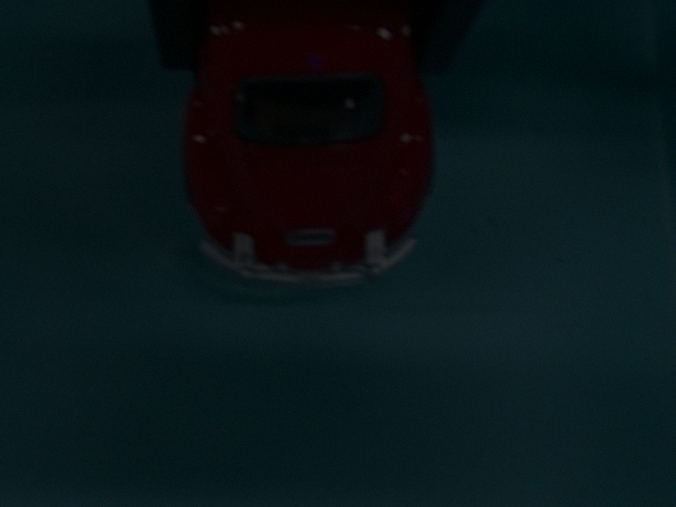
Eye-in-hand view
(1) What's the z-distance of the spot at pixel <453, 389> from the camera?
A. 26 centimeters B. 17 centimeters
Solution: B
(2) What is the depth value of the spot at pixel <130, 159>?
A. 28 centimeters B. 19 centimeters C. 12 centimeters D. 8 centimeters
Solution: B
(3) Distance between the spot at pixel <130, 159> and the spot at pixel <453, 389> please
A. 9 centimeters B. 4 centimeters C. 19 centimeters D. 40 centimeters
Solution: A
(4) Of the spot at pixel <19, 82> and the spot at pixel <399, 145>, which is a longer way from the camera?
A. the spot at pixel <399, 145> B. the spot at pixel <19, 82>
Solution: B
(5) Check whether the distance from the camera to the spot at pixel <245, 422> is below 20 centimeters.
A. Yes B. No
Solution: A
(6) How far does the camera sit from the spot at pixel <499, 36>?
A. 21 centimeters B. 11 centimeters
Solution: A
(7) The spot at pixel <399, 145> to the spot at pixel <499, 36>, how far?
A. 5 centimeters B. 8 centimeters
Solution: B
